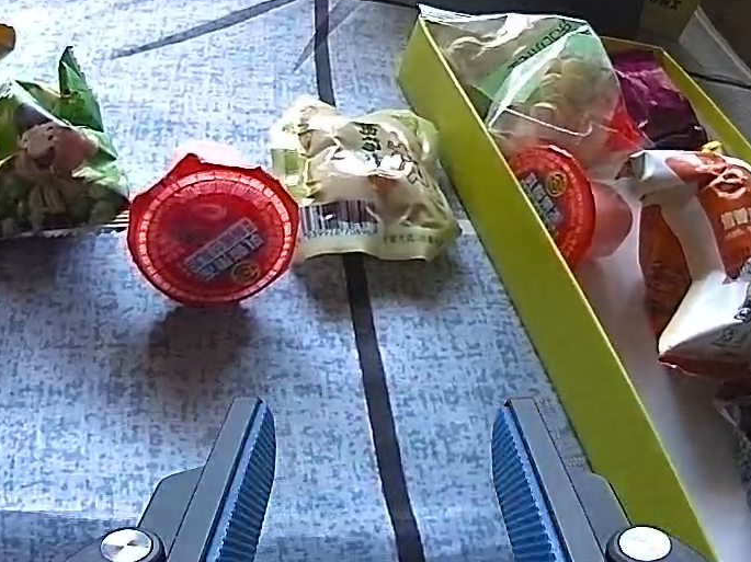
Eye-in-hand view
1. In the camera's image, would moving the pale green packet at pixel (366, 185) straight to the left head it toward the red-lidded jelly cup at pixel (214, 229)?
yes
2. To grab the red-lidded jelly cup, should the gripper move toward the left or right side of the image?
left
